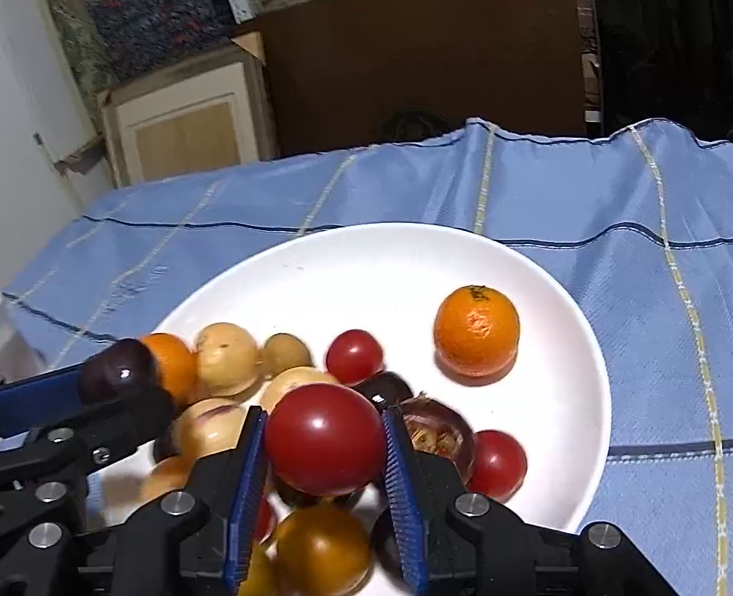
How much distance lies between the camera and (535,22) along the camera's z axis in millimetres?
863

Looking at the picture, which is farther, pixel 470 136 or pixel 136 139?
pixel 136 139

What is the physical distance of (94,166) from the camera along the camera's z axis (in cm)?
132.0

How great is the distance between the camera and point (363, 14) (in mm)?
965

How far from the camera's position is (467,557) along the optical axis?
0.213ft

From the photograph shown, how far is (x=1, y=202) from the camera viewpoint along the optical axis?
100.8 centimetres

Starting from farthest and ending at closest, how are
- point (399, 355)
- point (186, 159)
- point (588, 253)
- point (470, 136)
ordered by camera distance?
point (186, 159) > point (470, 136) > point (588, 253) > point (399, 355)

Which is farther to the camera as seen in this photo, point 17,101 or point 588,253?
point 17,101

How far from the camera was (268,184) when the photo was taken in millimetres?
458

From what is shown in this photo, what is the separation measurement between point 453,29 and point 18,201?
53.06 inches

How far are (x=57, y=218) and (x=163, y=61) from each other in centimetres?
63.4

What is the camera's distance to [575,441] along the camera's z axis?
0.17m

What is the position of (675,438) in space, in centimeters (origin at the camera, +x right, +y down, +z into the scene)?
(15.6, 6.8, 17.7)

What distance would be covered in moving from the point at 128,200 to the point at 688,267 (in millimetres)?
635

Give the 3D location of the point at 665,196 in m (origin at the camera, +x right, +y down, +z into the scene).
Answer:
(0.243, -0.081, 0.296)

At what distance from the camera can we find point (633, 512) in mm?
158

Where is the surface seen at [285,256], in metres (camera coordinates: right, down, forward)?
(-0.055, -0.028, 0.302)

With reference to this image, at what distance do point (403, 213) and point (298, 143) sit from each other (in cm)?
95.1

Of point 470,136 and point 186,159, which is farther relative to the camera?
point 186,159

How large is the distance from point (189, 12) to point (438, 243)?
4.340 feet

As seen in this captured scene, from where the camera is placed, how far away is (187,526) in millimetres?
67

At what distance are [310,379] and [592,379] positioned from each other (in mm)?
130

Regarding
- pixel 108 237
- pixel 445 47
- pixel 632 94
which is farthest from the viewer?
pixel 445 47
